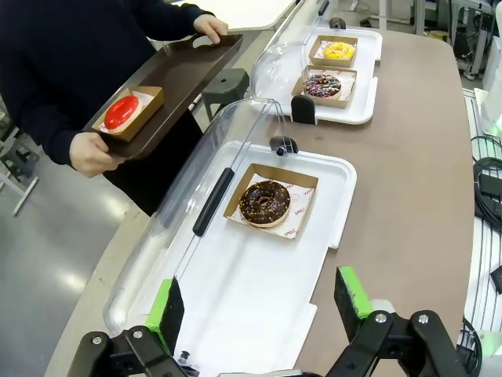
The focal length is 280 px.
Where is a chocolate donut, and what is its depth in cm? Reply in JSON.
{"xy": [263, 204], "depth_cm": 50.7}
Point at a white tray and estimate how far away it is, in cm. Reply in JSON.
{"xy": [248, 280], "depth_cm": 46.6}
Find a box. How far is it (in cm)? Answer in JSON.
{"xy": [323, 60], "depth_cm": 72.3}
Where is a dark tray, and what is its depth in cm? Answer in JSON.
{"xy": [182, 68], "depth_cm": 61.1}
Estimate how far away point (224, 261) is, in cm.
49.5
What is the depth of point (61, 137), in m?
0.463
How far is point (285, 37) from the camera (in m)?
0.562
